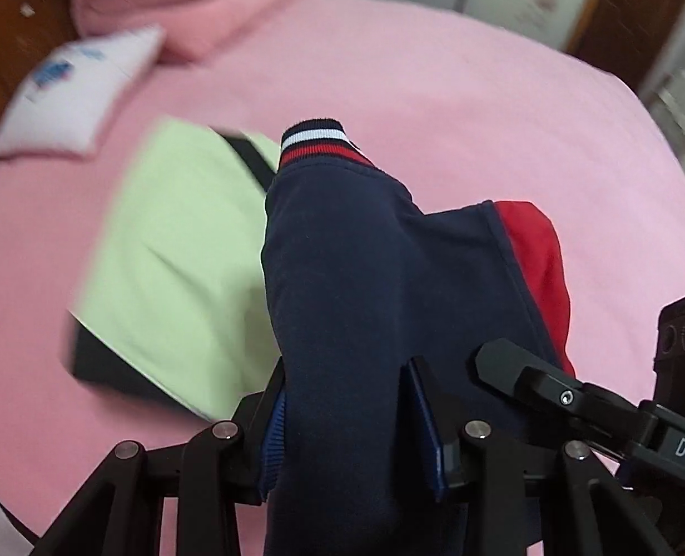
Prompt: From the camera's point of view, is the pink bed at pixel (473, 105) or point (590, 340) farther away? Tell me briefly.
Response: That's the pink bed at pixel (473, 105).

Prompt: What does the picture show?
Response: A gripper holds a dark navy garment with red parts above a pink bed, with a pale green and black cloth item and a white pillow nearby.

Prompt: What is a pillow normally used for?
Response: Resting the head

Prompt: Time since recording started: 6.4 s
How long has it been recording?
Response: 6.4 s

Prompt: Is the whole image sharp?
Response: No, the pale green item and the background look blurry.

